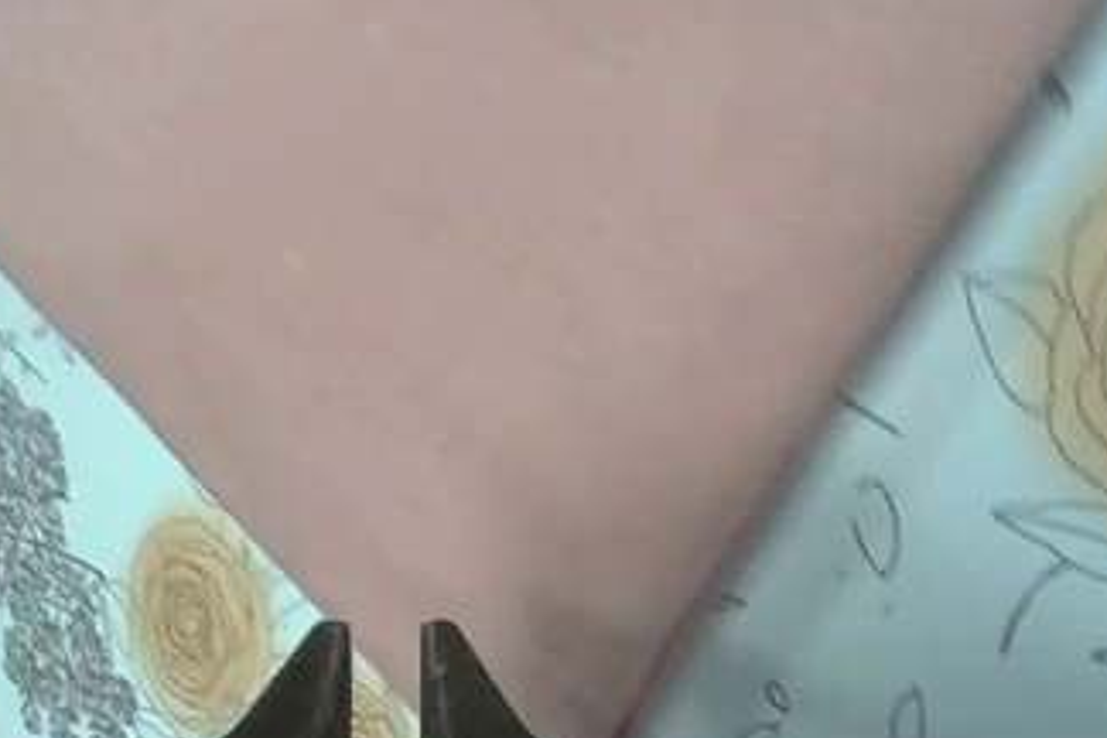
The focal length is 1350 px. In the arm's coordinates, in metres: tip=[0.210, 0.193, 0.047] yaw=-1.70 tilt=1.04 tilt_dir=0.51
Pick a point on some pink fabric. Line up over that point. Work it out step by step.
Pink fabric: pixel (473, 59)
Going straight down, the gripper lands at: (577, 605)
Error right in the image ≈ -0.013 m
Error up in the image ≈ 0.070 m
Image right, in the arm's axes = (cos(yaw), sin(yaw)) = (cos(-1.70), sin(-1.70)) = (-0.129, -0.992)
Image up, in the arm's axes = (-sin(yaw), cos(yaw)) = (0.992, -0.129)
Move = error right * image right + error up * image up = -0.013 * (-0.129, -0.992) + 0.070 * (0.992, -0.129) = (0.071, 0.004) m
New position = tip + move = (0.210, 0.193) + (0.071, 0.004) = (0.281, 0.197) m
Distance to move = sqrt(0.071^2 + 0.004^2) = 0.071 m
Lined up before moving (within 0.02 m)? 0.071 >= 0.02, so no
